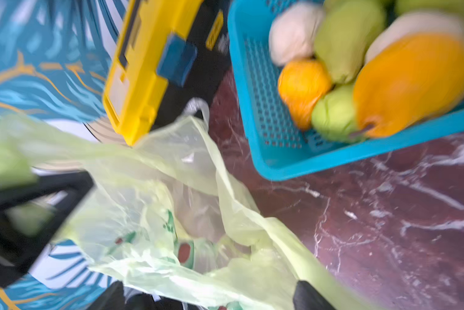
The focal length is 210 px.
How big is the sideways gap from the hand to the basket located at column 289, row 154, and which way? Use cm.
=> Maybe 11.3 cm to the right.
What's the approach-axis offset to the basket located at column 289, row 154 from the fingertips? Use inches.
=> 8.3 in in the pointing direction.
